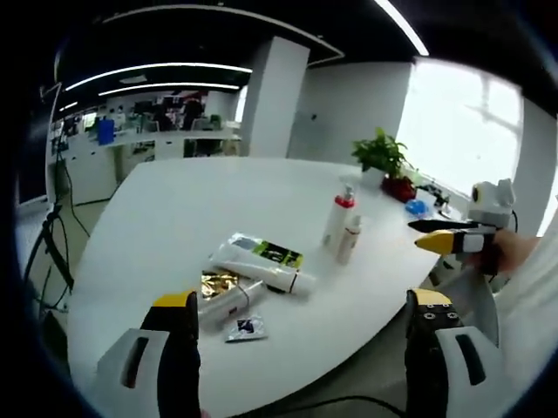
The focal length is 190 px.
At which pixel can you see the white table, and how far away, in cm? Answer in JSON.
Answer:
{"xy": [157, 226], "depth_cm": 35.6}

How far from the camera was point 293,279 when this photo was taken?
0.287 metres

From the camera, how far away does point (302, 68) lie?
232.9 centimetres

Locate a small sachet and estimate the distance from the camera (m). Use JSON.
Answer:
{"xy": [246, 327], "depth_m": 0.215}

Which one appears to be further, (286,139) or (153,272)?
(286,139)

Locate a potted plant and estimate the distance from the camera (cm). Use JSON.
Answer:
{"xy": [384, 157], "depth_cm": 93.2}

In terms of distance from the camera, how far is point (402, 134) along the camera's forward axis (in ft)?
6.587

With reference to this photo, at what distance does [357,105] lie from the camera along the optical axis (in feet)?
7.935

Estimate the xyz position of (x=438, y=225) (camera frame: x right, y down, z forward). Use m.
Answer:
(0.231, 0.017, 0.238)

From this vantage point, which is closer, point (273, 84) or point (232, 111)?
point (273, 84)

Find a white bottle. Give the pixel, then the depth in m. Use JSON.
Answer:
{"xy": [228, 302], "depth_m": 0.220}

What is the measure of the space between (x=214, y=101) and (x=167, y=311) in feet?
20.416

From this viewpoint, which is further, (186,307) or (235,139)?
(235,139)

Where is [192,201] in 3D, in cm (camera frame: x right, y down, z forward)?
(-31.8, -4.0, 49.8)

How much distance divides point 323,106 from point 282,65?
1082 millimetres

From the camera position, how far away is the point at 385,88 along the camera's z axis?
1.996m

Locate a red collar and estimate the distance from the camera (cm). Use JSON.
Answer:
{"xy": [344, 202], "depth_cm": 36.5}

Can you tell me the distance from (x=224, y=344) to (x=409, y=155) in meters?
2.571

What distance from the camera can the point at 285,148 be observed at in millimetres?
3077

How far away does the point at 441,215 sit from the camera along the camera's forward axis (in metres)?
0.950

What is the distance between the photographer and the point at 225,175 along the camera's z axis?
761 millimetres

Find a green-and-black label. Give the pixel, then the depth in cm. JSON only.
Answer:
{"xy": [281, 253], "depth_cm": 37.7}

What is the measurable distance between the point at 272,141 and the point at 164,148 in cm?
171.1
